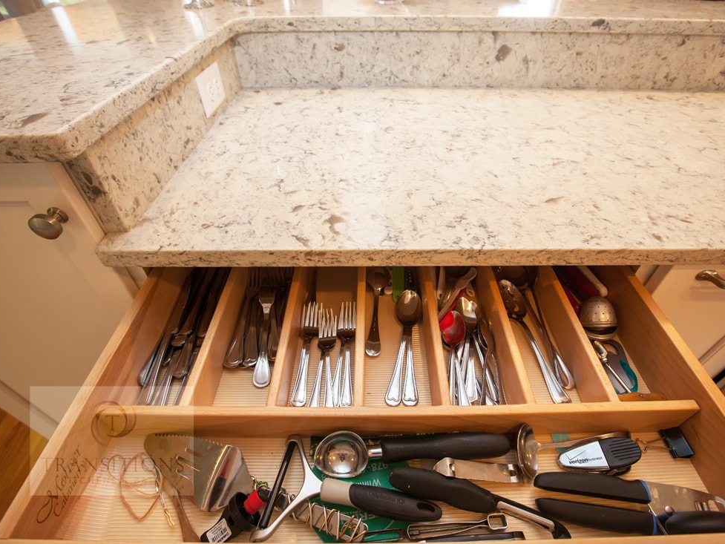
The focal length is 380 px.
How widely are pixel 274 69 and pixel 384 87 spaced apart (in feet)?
1.09

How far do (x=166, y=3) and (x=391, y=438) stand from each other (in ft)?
4.65

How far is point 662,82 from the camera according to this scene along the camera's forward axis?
1.10 m

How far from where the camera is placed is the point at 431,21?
1019 mm

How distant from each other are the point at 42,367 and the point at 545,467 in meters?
1.15

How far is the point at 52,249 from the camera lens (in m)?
0.68

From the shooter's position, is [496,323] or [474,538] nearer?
[474,538]

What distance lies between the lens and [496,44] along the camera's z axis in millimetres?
1068

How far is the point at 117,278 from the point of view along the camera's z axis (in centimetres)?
72

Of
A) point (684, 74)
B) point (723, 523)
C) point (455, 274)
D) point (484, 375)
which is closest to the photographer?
point (723, 523)

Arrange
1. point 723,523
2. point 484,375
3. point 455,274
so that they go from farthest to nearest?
1. point 455,274
2. point 484,375
3. point 723,523

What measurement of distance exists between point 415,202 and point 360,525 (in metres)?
0.52

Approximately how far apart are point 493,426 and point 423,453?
0.12 m

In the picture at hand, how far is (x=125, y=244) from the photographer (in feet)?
2.12

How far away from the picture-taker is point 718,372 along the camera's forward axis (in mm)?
985

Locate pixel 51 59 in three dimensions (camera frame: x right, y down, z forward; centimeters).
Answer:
(-63, -43, 78)

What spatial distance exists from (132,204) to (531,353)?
813 millimetres

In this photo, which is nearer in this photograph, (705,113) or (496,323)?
(496,323)

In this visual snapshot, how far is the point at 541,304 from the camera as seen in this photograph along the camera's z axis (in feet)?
2.73

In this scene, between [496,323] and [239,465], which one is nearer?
[239,465]

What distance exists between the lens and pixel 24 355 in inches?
36.7

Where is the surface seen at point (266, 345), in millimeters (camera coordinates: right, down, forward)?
(-193, 148, 766)

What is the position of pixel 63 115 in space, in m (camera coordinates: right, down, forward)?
(-0.42, -0.22, 0.55)
